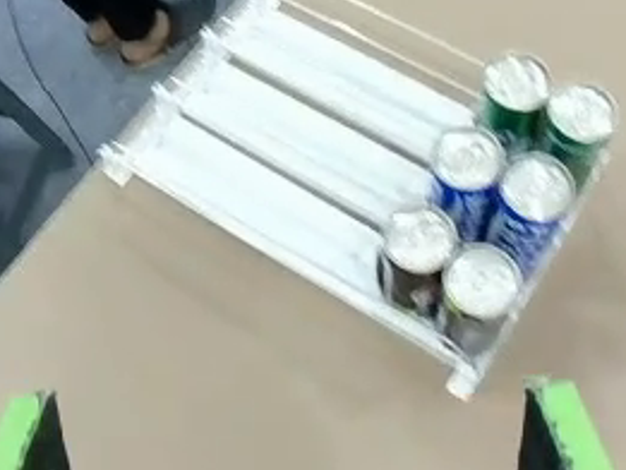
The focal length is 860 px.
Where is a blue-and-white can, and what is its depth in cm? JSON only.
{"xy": [536, 188], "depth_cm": 58.3}
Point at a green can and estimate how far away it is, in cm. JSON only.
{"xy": [519, 82], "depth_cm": 62.6}
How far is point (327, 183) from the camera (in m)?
0.75
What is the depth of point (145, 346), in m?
0.70
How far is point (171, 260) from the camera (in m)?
0.73
